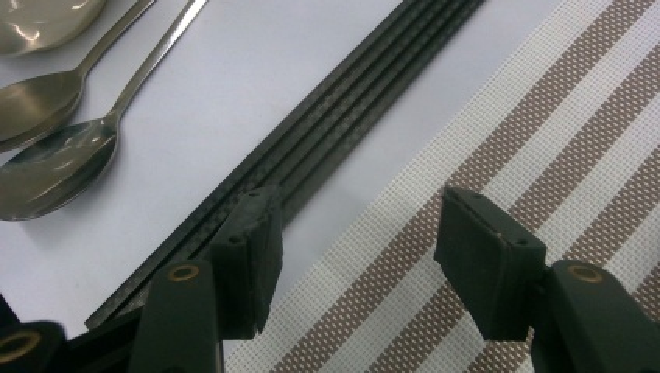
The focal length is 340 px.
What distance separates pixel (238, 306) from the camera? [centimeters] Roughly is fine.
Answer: In camera coordinates, pixel (238, 306) has a depth of 7 centimeters.
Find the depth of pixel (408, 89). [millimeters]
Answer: Looking through the camera, pixel (408, 89) is about 132 millimeters away.
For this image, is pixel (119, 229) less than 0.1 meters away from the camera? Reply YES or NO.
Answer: NO
